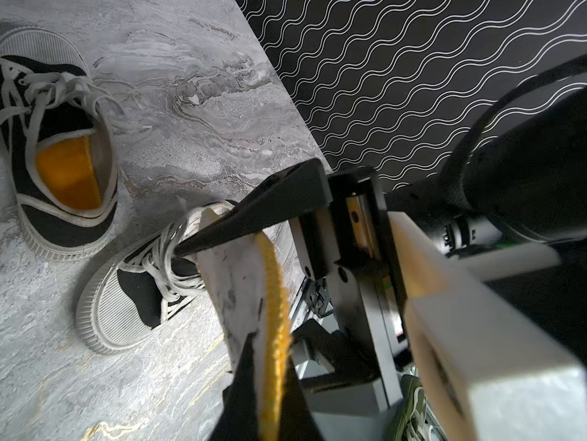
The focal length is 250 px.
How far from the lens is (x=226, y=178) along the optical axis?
43.2 cm

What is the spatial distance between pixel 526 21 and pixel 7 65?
0.721 meters

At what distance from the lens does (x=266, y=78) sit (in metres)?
0.577

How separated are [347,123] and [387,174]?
0.169 meters

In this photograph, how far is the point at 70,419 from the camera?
9.12 inches

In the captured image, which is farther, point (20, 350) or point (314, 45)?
point (314, 45)

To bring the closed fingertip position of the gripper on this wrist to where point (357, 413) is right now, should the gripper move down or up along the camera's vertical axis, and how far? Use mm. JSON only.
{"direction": "down", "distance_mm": 56}

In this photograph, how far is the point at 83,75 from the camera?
258 millimetres

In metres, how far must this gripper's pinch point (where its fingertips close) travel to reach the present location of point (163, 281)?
0.219

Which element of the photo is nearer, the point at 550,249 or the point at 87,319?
the point at 550,249

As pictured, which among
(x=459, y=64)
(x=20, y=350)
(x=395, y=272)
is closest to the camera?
(x=395, y=272)

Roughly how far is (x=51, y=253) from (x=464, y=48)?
2.290 ft

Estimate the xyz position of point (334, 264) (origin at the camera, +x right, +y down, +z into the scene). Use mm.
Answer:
(23, 24, 150)

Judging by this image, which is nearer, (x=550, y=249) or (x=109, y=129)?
(x=550, y=249)

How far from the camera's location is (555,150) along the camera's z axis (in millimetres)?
133

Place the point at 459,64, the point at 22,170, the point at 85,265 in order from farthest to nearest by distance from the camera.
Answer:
the point at 459,64 → the point at 85,265 → the point at 22,170

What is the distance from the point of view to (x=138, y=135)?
0.329 metres

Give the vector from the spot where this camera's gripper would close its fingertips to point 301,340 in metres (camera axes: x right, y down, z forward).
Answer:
(0.015, 0.035, 0.086)

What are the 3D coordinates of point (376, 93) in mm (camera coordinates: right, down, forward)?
(192, -282, 590)

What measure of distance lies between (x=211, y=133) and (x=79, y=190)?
0.232 meters

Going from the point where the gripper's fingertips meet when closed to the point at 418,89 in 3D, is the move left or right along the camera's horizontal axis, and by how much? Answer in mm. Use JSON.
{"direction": "right", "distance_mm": 276}

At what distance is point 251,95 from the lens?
52.3cm

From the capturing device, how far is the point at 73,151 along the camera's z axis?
239 millimetres

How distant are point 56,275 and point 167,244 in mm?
120

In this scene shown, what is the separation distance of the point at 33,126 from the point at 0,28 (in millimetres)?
172

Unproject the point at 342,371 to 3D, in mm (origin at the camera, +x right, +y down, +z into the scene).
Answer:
(28, 84, 155)

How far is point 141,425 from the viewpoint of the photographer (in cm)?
27.6
